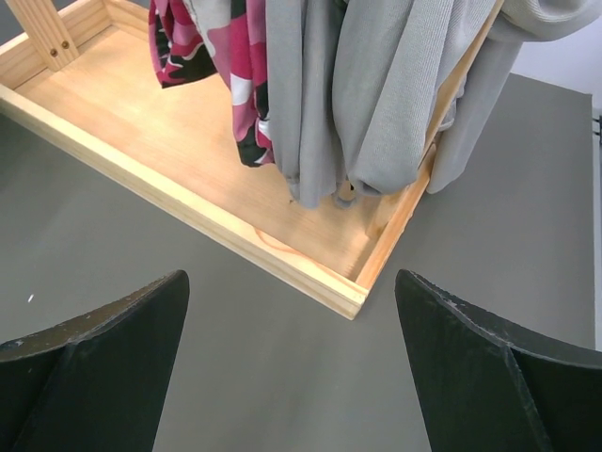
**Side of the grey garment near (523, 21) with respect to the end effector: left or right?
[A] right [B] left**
A

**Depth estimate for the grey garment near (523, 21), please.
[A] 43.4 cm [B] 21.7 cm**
B

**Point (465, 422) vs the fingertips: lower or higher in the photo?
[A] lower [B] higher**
A

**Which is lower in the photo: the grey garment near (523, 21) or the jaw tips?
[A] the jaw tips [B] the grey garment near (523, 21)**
A

